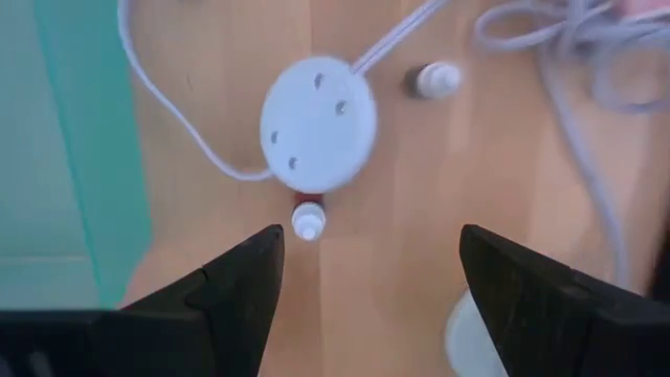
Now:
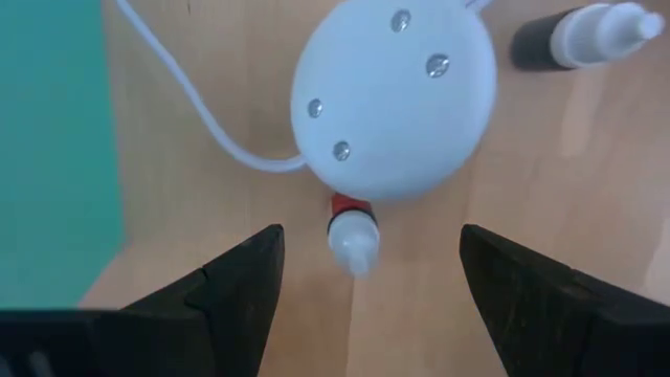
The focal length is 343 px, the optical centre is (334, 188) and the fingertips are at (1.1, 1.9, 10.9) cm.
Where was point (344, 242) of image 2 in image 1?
[301, 222]
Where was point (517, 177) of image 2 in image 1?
[424, 169]
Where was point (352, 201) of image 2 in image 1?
[307, 196]
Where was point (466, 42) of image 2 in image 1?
[356, 93]
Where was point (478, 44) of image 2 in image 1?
[363, 94]
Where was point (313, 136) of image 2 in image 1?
[275, 155]
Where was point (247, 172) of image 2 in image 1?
[234, 182]
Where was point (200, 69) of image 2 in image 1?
[198, 114]
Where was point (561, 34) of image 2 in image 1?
[419, 80]
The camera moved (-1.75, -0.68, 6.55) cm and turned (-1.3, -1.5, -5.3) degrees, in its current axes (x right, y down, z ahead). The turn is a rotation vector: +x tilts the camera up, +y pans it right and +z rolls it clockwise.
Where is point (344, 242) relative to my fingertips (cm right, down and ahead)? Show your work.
Match in image 1: (301, 222)
Lens distortion: small
With the camera's turn undone = (301, 222) rotated by (1.3, 1.5, 5.3) degrees = (307, 211)
Shift in x = 307 - 344 = -37 px
Pixels from centre = 307 - 334 = -27 px
Depth = (focal length * move right - pixels from centre * move ahead) / shift = (343 * (-1.75) - (-27) * 6.55) / (-37) = (-600.25 - (-176.85)) / (-37) = -423.4 / (-37) = 11.4 cm
Right of the camera = (x - centre x) * depth / focal length = (344 - 334) * 11.4 / 343 = 0.3 cm
Down from the camera = (y - centre y) * depth / focal length = (242 - 188) * 11.4 / 343 = 1.8 cm
Offset = (right, down, depth) - fingertips = (0.3, 1.8, 11.4) - (1.1, 1.9, 10.9) = (-0.8, -0.1, 0.5) cm
If I closed now, would that point be between the fingertips? yes
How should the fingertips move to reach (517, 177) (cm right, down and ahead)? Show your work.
Match in image 1: (424, 169)
Lens distortion: small
With the camera's turn undone = (424, 169) rotated by (1.3, 1.5, 5.3) degrees = (436, 170)
Shift in x = 436 - 517 = -81 px
Pixels from centre = 436 - 334 = 102 px
Depth = (focal length * move right - pixels from centre * move ahead) / shift = (343 * (-1.75) - 102 * 6.55) / (-81) = (-600.25 - 668.1) / (-81) = -1268.35 / (-81) = 15.7 cm
Right of the camera = (x - centre x) * depth / focal length = (517 - 334) * 15.7 / 343 = 8.4 cm
Down from the camera = (y - centre y) * depth / focal length = (177 - 188) * 15.7 / 343 = -0.5 cm
Offset = (right, down, depth) - fingertips = (8.4, -0.5, 15.7) - (1.1, 1.9, 10.9) = (7.3, -2.4, 4.8) cm
If I closed now, would that point be between the fingertips? no
